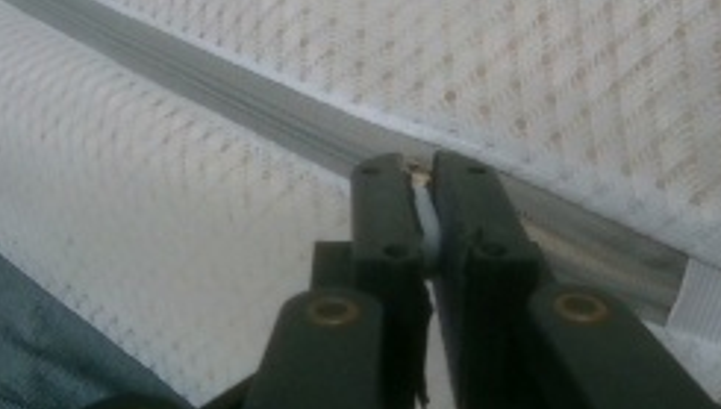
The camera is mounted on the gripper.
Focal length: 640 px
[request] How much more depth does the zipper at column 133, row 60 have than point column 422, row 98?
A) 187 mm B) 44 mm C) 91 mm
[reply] B) 44 mm
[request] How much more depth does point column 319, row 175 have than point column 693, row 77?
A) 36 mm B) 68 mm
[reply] A) 36 mm
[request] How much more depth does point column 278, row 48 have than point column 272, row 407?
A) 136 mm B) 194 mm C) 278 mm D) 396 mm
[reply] A) 136 mm
